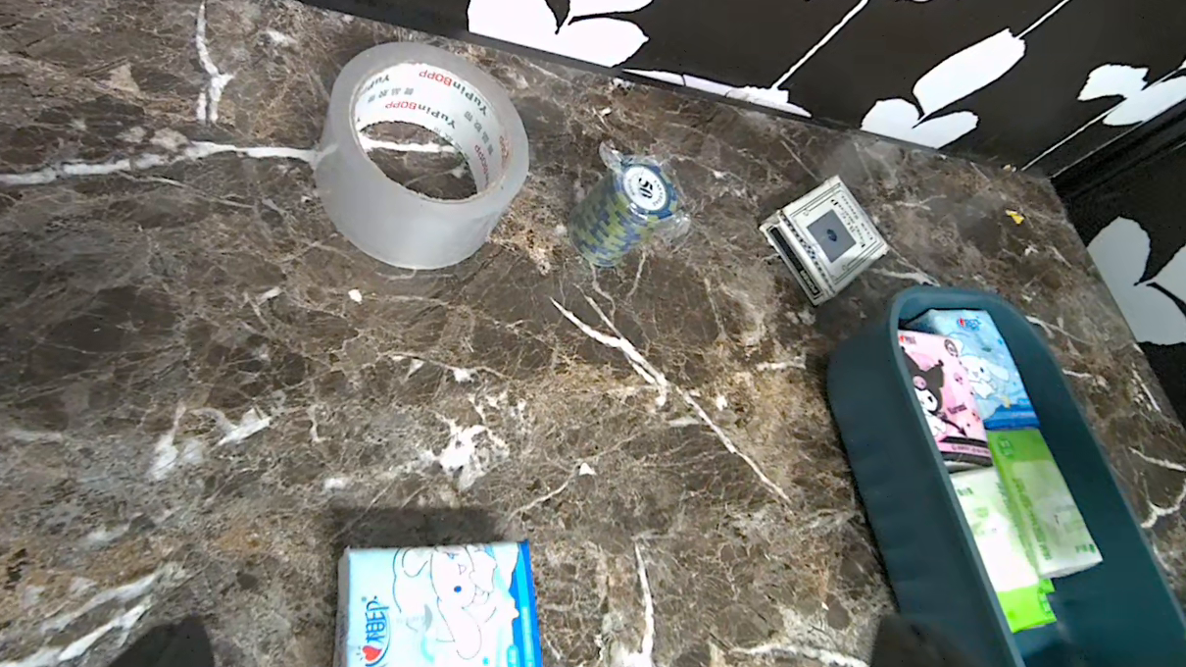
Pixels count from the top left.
Query: Is the pink pack neither right of the centre nor in the exact middle of the photo?
Result: No.
Query: Which side of the image centre has room free of the tape roll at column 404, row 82, right or left?
Result: Right.
Query: If a marble started at the tape roll and rolled straight toward the left edge of the photo, would it cross the photo's centre line?
Result: No.
Query: To move the pink pack away from the middle of the image, do I slide it right or left?
Result: Right.
